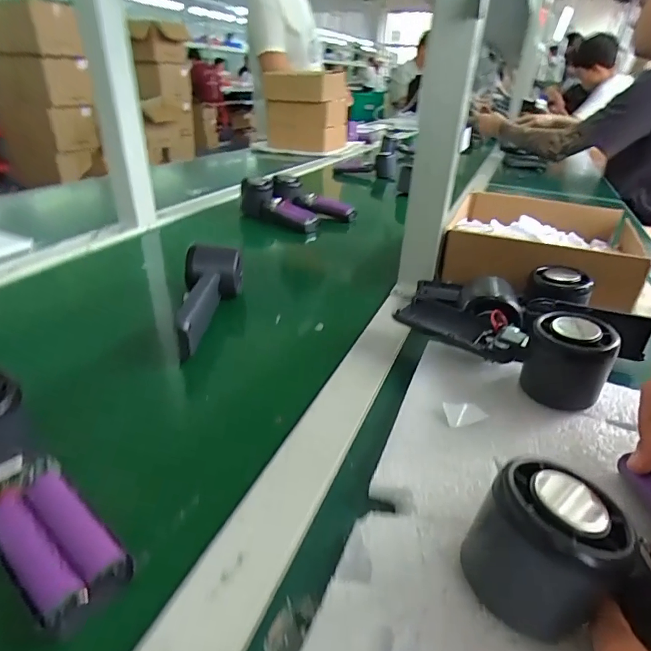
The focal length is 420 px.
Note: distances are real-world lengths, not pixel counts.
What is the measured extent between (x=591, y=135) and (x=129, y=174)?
116.3 centimetres

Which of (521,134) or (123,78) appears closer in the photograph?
(123,78)

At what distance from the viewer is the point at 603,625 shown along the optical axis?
16.7cm

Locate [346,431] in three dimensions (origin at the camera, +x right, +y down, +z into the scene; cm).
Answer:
(1.5, 7.4, 29.7)

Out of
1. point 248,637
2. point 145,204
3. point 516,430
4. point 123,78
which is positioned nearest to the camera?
point 248,637

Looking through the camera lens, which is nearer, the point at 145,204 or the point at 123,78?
the point at 123,78

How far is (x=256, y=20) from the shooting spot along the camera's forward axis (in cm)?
153.5

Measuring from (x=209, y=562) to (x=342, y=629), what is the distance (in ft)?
0.237

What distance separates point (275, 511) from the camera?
237 millimetres

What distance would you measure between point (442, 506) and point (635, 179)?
50.76 inches

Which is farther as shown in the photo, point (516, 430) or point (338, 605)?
point (516, 430)

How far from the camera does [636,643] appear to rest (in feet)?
0.509

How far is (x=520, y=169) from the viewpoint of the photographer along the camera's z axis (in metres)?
1.298

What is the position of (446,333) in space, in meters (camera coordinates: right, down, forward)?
(0.100, 0.006, 0.350)

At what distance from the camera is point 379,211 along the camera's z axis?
114.8 centimetres

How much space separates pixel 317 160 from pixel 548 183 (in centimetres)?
77.4

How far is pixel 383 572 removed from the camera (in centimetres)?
20.4

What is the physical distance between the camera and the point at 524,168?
1.302 metres

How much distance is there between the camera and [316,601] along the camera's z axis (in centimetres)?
20.2

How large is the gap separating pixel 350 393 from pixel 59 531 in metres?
0.200

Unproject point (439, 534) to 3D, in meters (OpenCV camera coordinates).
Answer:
(0.060, 0.110, 0.222)

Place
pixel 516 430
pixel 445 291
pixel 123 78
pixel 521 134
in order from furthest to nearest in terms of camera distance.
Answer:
pixel 521 134 → pixel 123 78 → pixel 445 291 → pixel 516 430

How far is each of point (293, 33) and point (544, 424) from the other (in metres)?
1.729
